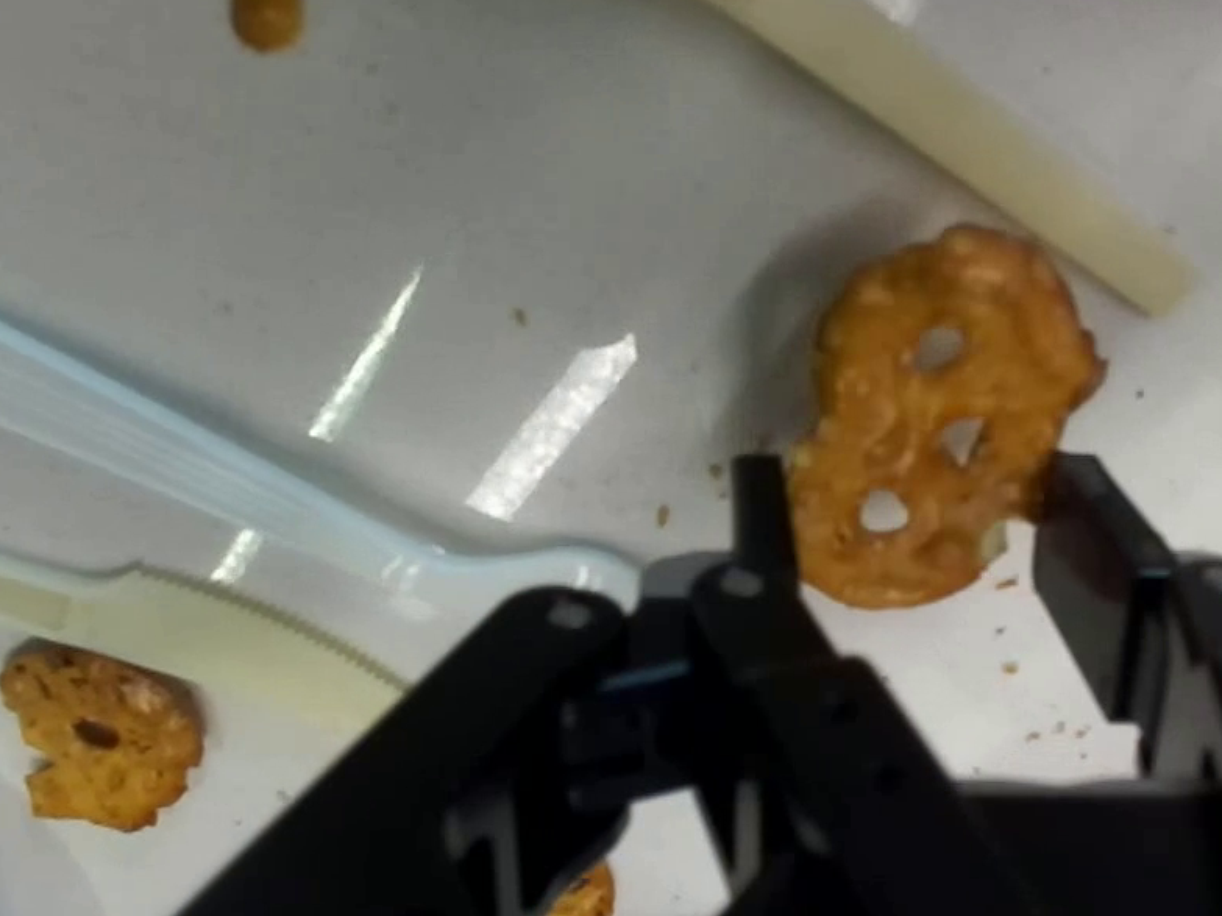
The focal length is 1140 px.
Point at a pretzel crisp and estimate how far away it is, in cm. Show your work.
Position in the image: (968, 286)
Opposite edges: (833, 595), (1018, 238)
Size in pixels = sqrt((1018 - 833)^2 + (595 - 238)^2) = 402 px
Real size ≈ 5.7 cm
Depth = focal length * real size / size in pixels = 1140 * 5.7 / 402 = 16.2 cm
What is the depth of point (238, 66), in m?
0.154
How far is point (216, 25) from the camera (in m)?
0.152
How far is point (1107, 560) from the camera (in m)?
0.140
